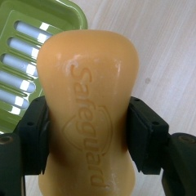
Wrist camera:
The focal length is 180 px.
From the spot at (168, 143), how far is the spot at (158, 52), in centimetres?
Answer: 15.1
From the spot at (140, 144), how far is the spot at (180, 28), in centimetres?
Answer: 17.7
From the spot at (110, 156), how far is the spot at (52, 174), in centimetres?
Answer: 2.9
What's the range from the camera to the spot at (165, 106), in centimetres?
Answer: 20.8
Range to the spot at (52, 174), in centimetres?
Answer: 8.3
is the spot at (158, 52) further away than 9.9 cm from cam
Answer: yes
